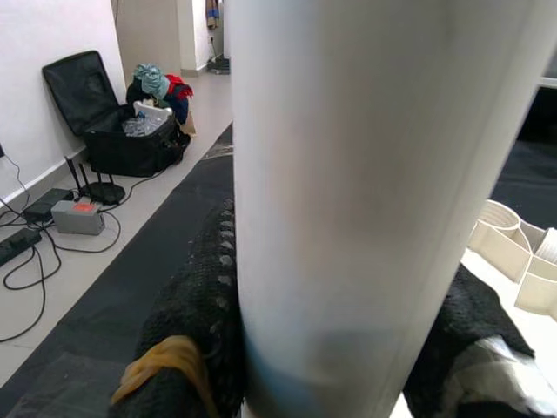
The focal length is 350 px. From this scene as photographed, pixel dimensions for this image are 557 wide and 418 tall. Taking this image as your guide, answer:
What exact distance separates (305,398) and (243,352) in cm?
1.3

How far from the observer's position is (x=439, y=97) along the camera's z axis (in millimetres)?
45

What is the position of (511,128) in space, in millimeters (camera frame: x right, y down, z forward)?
(34, -11, 51)

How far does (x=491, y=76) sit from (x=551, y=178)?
1.791 feet

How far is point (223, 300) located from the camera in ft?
0.192

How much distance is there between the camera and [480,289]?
0.063 meters

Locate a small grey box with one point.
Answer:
(78,217)

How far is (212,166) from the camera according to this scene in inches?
16.68

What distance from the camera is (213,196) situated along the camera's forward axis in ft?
1.217

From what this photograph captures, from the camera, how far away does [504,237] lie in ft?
0.973

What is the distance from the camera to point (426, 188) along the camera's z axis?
50 millimetres

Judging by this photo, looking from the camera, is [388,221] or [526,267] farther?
[526,267]

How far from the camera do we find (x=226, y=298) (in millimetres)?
59

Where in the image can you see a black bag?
(104, 113)

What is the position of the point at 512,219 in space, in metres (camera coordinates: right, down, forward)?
(0.210, 0.012, 0.316)

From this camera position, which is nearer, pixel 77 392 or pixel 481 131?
pixel 481 131

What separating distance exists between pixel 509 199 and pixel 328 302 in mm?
446

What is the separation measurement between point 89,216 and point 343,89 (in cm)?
129.7

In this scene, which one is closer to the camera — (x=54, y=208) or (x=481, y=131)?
(x=481, y=131)
